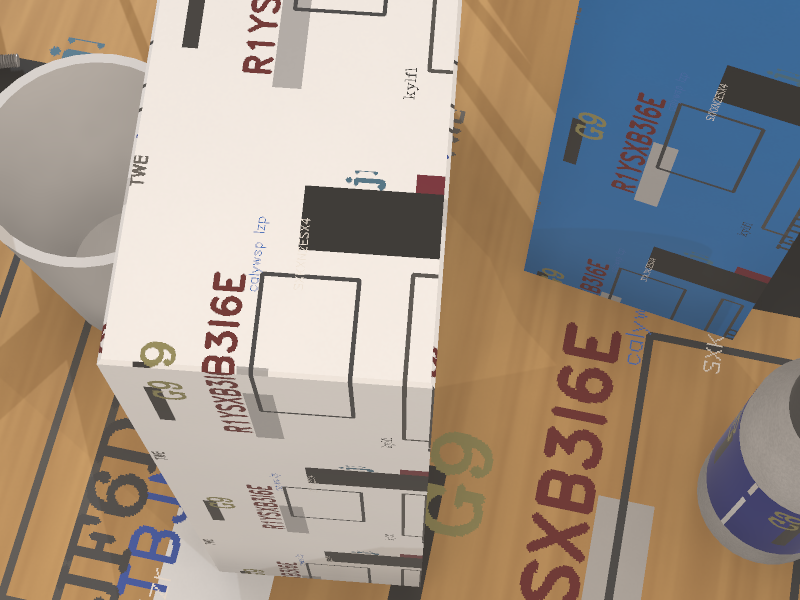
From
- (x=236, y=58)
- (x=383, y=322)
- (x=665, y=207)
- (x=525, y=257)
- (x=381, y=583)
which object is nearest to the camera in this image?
(x=383, y=322)

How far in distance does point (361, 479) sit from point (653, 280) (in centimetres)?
15.9

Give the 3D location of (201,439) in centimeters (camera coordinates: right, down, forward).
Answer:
(-4.2, 2.9, 29.7)

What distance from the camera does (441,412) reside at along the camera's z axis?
45.2 centimetres

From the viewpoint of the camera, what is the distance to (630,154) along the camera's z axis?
37.8 cm

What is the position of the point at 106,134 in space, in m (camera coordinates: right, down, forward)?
(-0.091, -0.051, 0.437)

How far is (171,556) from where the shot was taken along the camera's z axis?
1.426 feet

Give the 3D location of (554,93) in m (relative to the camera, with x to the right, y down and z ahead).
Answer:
(0.054, -0.072, 0.496)

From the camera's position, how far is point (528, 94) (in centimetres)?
49.6

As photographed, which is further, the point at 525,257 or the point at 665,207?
the point at 525,257

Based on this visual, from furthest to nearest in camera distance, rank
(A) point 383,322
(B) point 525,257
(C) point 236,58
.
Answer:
(B) point 525,257, (C) point 236,58, (A) point 383,322

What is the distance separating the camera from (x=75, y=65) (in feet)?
1.34

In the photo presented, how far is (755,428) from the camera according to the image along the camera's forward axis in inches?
14.75

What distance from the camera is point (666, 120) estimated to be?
35.7 cm

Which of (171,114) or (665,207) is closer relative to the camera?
(171,114)

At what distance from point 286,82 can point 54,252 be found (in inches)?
7.65

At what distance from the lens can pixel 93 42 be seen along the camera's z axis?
0.50 m

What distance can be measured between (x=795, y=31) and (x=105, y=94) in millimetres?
207

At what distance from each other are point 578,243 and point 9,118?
17.4cm

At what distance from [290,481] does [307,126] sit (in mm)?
91

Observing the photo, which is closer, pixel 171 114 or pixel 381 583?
pixel 171 114

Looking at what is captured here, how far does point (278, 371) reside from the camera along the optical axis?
0.26 metres
